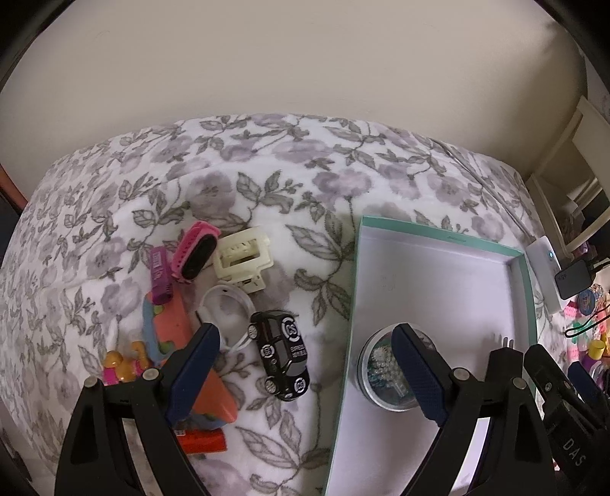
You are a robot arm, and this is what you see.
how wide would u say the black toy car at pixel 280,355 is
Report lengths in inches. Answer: 1.3 inches
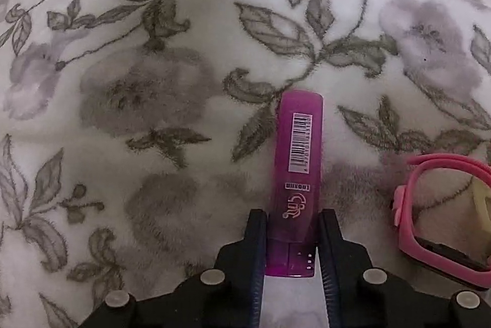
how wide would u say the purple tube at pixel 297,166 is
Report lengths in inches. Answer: 0.7 inches
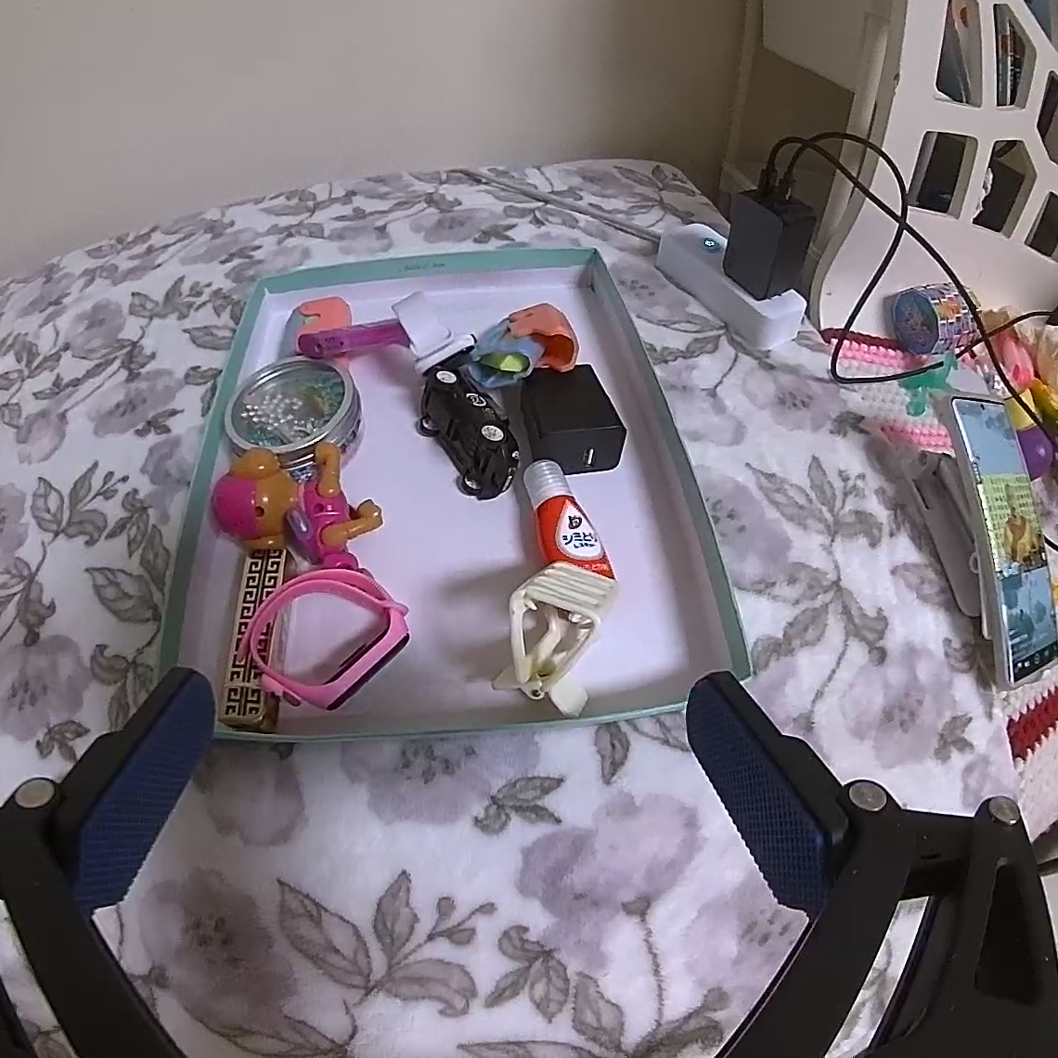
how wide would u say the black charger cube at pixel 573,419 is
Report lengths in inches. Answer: 1.9 inches
